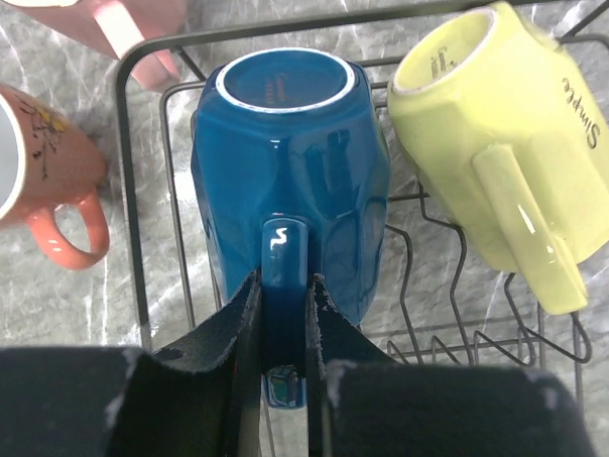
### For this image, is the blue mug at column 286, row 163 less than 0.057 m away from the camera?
no

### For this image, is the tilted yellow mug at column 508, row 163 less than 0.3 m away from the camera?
yes

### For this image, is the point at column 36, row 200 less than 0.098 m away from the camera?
no

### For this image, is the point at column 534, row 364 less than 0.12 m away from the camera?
no

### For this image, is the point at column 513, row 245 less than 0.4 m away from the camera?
yes

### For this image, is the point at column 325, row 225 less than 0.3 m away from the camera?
yes

